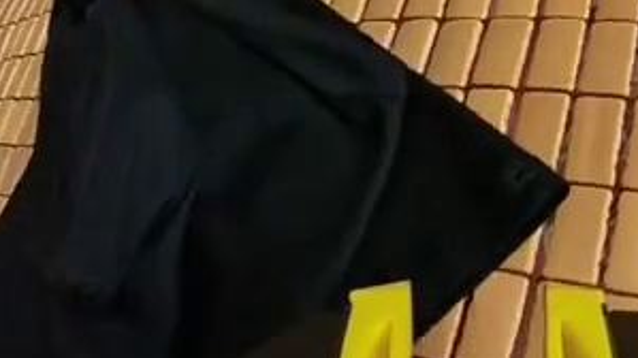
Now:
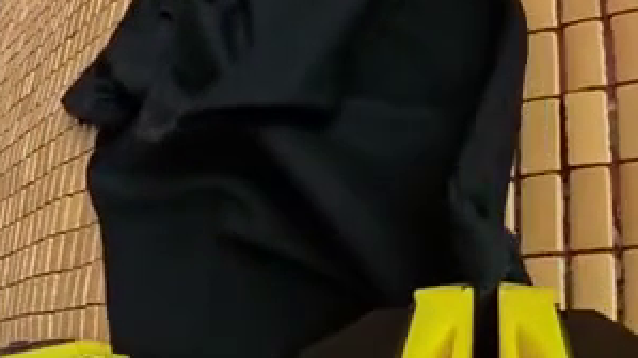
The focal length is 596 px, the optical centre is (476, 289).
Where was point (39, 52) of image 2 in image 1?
out of view
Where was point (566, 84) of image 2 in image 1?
out of view
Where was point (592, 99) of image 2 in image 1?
out of view
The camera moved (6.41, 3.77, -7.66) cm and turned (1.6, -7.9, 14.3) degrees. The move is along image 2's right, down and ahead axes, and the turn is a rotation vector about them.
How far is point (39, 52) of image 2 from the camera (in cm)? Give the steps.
Match in image 1: out of view, so can't triangulate
Depth by eye ≈ 60.0 cm
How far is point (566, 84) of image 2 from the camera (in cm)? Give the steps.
Match in image 1: out of view, so can't triangulate
Depth by eye ≈ 24.8 cm
